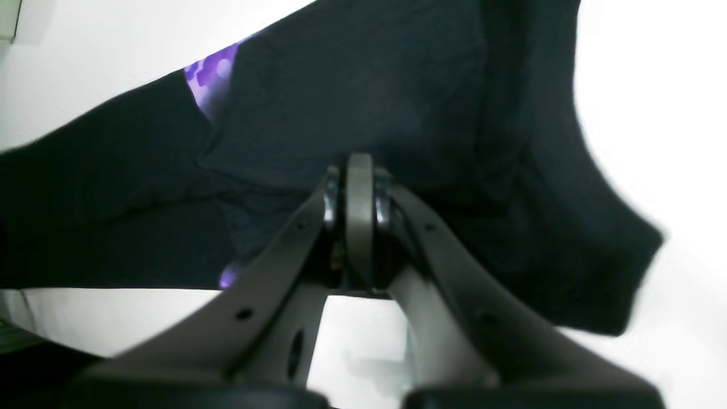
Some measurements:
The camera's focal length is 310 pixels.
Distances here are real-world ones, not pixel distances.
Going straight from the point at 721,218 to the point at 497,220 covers 9.2 cm.
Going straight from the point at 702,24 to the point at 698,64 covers 1.7 cm.
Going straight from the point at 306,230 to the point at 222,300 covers 2.9 cm.
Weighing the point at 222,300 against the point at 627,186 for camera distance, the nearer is the point at 222,300.
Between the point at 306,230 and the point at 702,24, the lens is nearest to the point at 306,230.
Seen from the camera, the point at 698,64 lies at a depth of 13.1 cm.
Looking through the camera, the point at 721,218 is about 13.0 cm away.
